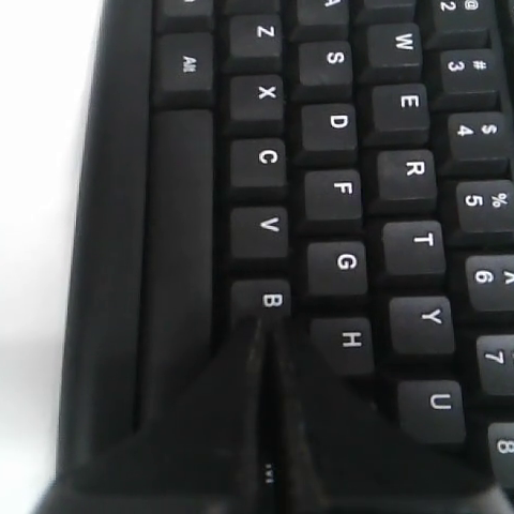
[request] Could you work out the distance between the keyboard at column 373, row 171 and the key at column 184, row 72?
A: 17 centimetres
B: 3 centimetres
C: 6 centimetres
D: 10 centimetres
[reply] C: 6 centimetres
